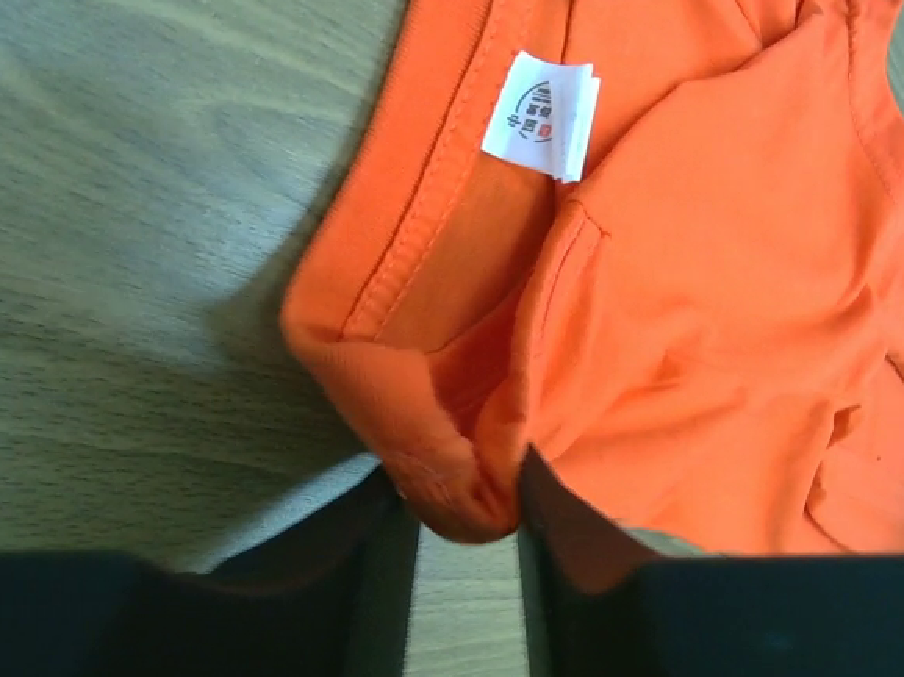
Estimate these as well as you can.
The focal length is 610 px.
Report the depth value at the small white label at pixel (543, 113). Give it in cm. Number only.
14.8
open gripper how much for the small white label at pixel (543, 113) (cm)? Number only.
2.4
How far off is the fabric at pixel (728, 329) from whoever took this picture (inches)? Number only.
9.1
